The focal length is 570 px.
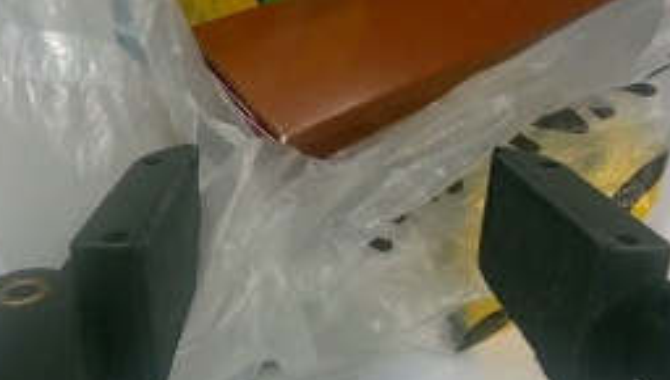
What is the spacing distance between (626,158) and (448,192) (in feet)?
0.164

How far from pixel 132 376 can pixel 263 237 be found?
4.3cm

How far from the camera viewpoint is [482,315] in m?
0.151

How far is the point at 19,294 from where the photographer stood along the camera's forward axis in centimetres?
7.1

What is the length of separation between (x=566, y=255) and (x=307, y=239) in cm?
6.2

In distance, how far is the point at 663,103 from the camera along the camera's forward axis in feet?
0.554

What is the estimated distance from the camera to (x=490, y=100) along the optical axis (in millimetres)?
156

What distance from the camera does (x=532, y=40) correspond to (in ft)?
0.592

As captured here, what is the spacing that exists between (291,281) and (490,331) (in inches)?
2.52

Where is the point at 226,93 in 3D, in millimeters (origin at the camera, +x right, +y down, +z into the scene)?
(-28, -25, 146)

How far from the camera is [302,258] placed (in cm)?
13.2

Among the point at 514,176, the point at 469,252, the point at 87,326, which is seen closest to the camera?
the point at 87,326

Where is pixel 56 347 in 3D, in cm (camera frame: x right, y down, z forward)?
(-3.1, 1.8, 6.2)

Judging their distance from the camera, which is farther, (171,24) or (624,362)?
(171,24)

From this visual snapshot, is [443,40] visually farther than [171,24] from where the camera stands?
Yes

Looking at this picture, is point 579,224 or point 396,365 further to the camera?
point 396,365

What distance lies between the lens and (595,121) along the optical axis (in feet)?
0.531

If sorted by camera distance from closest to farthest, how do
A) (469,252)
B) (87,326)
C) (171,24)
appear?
(87,326) < (171,24) < (469,252)

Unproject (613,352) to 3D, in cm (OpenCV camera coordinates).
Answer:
(3.9, 2.3, 8.0)

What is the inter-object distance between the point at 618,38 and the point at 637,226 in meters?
0.130

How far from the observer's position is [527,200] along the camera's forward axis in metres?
0.094

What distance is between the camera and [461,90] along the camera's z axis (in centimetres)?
16.4

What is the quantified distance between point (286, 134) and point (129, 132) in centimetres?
3.6
